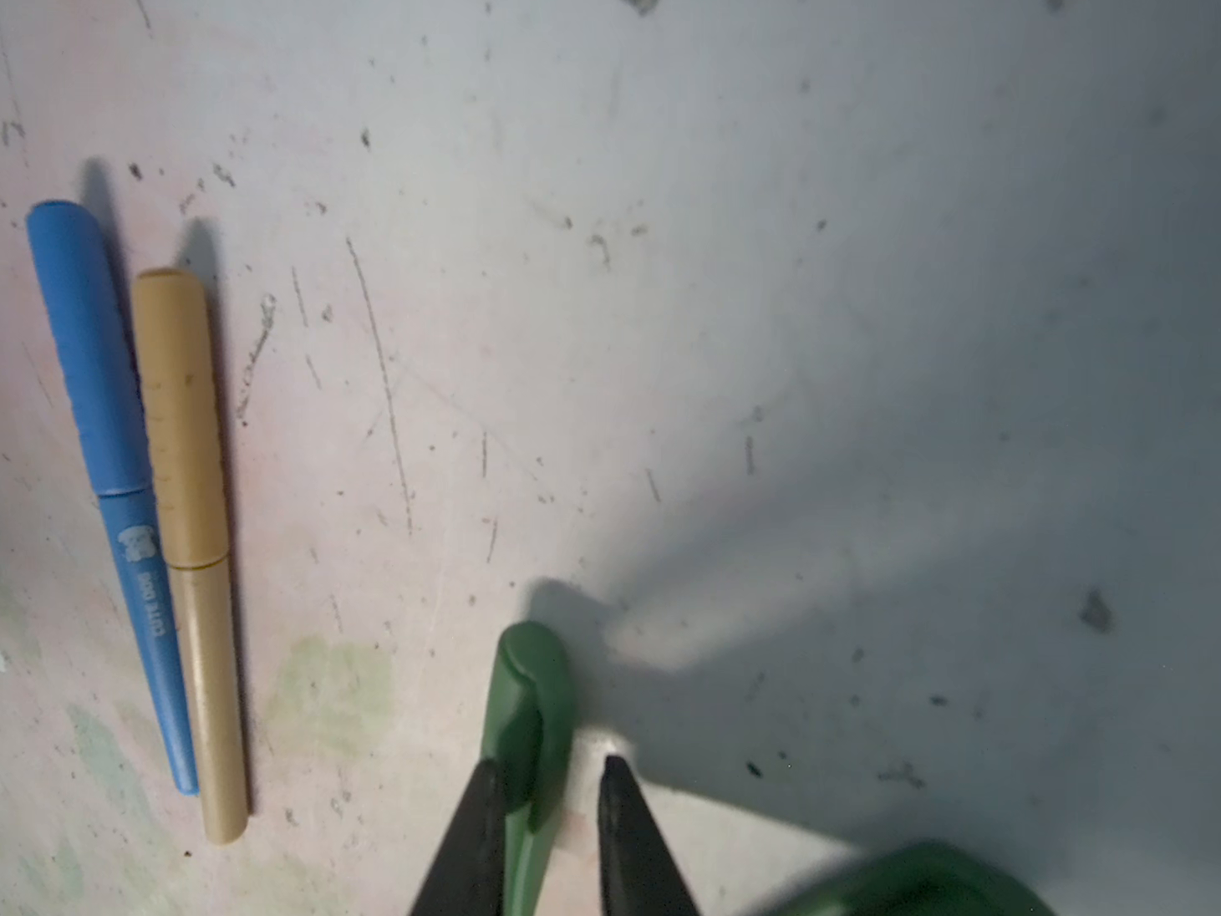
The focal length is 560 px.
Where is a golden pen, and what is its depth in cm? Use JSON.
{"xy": [170, 297], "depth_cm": 10.9}
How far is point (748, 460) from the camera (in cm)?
8.0
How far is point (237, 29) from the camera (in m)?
0.10
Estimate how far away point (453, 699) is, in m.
0.12
